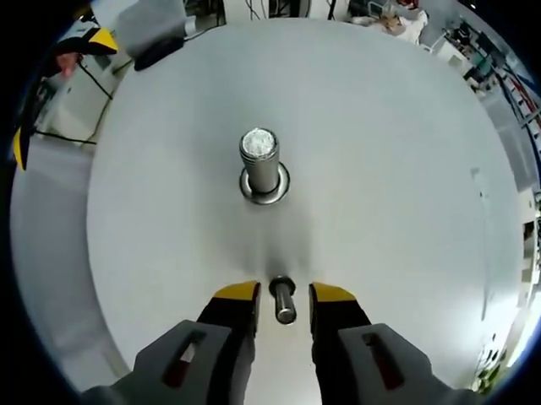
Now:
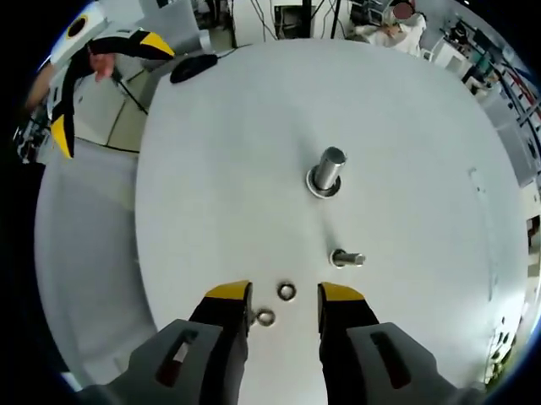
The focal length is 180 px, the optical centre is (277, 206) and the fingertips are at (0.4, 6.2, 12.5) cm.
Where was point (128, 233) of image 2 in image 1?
[84, 235]
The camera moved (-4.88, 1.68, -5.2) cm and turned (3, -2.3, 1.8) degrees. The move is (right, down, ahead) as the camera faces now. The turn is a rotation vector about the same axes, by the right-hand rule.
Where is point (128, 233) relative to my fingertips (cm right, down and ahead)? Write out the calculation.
Same point in image 1: (84, 235)
Lens distortion: too large to triangulate
Estimated depth ≈ 19.3 cm
Right of the camera ≈ -21.8 cm
Down from the camera ≈ 3.9 cm
From the fingertips = (right, down, depth) - fingertips = (-21.8, 3.9, 19.3) - (0.4, 6.2, 12.5) = (-22.2, -2.3, 6.8) cm
Would closing now pinch that exact spot? no
